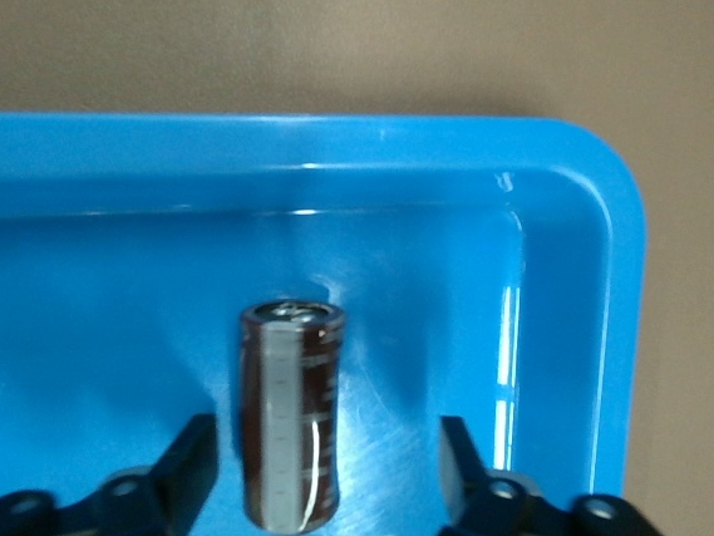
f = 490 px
Straight-line distance, the spot at pixel column 104, row 314 to the capacitor at column 290, row 417? -> distance from the spot at pixel column 104, row 314 to the capacitor at column 290, row 417 is roughly 2.5 inches
depth of the shallow bright-blue rectangular plastic tray at column 581, row 188 -> Seen from the camera, the shallow bright-blue rectangular plastic tray at column 581, row 188 lies at a depth of 5.4 inches.
Camera distance of the capacitor at column 290, row 417? -> Seen from the camera, the capacitor at column 290, row 417 lies at a depth of 5.1 inches.
Which one is more distant from the lens: the spot at pixel column 671, row 503 or the spot at pixel column 136, row 318? -> Between the spot at pixel column 671, row 503 and the spot at pixel column 136, row 318, the more distant from the lens is the spot at pixel column 671, row 503.
Find the distance between the spot at pixel column 393, row 353 and the camera. -> From where the picture was taken, the spot at pixel column 393, row 353 is about 6.4 inches away.
Checking: how far is the spot at pixel column 359, row 181 from my camera right now? -> The spot at pixel column 359, row 181 has a depth from the camera of 5.1 inches.
So how far is the shallow bright-blue rectangular plastic tray at column 581, row 188 from the spot at pixel column 415, row 190? -> The shallow bright-blue rectangular plastic tray at column 581, row 188 and the spot at pixel column 415, row 190 sit about 1.8 inches from each other.
Compute the depth of the spot at pixel column 431, row 157 in camera coordinates. -> The range from the camera to the spot at pixel column 431, row 157 is 4.8 inches.
